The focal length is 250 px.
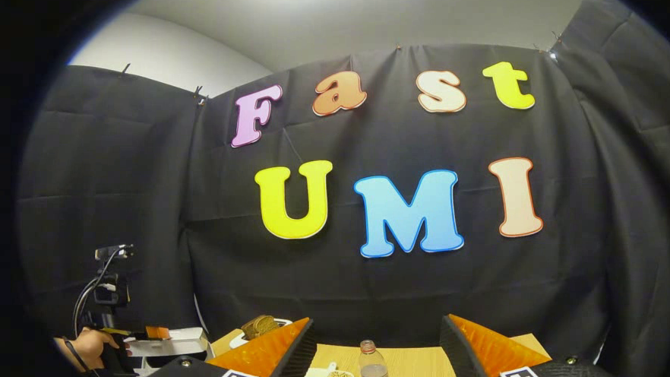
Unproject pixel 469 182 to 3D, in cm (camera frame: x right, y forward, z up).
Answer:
(43.5, 71.0, 3.4)

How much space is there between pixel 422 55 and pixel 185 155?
3.987 feet

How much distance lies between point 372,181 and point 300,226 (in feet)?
1.031

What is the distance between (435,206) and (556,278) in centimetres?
53.0

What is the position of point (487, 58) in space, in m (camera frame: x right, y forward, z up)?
(0.633, 0.794, 0.708)

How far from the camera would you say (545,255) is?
0.543 metres

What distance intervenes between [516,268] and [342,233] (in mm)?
611

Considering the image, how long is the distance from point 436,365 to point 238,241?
2.889ft

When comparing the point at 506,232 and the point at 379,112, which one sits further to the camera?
the point at 379,112

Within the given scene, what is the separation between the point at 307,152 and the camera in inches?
36.58

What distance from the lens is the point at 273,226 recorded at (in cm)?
90.2

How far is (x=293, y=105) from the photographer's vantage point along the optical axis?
1.011m

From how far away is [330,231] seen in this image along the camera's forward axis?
835mm

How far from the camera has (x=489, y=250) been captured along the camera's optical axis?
63.4 centimetres

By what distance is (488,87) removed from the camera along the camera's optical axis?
0.758 metres

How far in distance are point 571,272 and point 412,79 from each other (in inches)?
40.48

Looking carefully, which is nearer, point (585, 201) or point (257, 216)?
point (585, 201)

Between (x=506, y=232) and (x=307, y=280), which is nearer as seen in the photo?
(x=506, y=232)

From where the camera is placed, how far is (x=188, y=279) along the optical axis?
90.6 cm

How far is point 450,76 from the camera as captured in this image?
82.1cm

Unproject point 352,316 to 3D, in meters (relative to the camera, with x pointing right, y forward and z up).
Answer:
(0.047, 0.745, -0.504)
